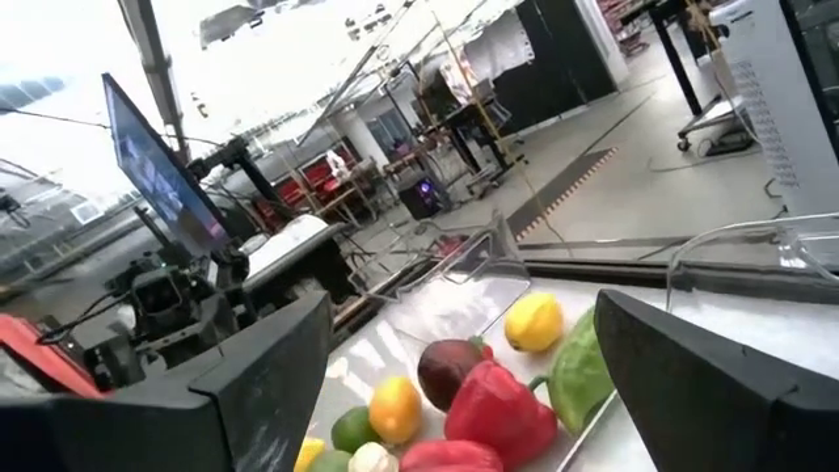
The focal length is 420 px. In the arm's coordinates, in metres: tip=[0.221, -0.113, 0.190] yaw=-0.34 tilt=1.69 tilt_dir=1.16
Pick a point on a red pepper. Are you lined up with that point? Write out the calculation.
Red pepper: at (500, 418)
Going straight down, the gripper lands: below the picture
Gap right in the picture: about -0.044 m
Gap up in the picture: about 0.166 m
Picture right, in the arm's axes = (cos(yaw), sin(yaw)) = (cos(-0.34), sin(-0.34)) = (0.943, -0.333)
Picture up, in the arm's axes = (-sin(yaw), cos(yaw)) = (0.333, 0.943)
Move = gap right * picture right + gap up * picture up = -0.044 * (0.943, -0.333) + 0.166 * (0.333, 0.943) = (0.014, 0.171) m
New position = tip + move = (0.221, -0.113) + (0.014, 0.171) = (0.235, 0.058) m
Length of the move = sqrt(0.014^2 + 0.171^2) = 0.172 m
Lined up (within 0.02 m)? 0.172 >= 0.02, so no
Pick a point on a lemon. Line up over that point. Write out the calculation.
Lemon: at (534, 316)
Going straight down, the gripper lands: below the picture
Gap right in the picture: about 0.015 m
Gap up in the picture: about 0.283 m
Picture right, in the arm's axes = (cos(yaw), sin(yaw)) = (cos(-0.34), sin(-0.34)) = (0.943, -0.333)
Picture up, in the arm's axes = (-sin(yaw), cos(yaw)) = (0.333, 0.943)
Move = gap right * picture right + gap up * picture up = 0.015 * (0.943, -0.333) + 0.283 * (0.333, 0.943) = (0.108, 0.262) m
New position = tip + move = (0.221, -0.113) + (0.108, 0.262) = (0.329, 0.149) m
Length of the move = sqrt(0.108^2 + 0.262^2) = 0.283 m
Already lined up (within 0.02 m)? 0.283 >= 0.02, so no
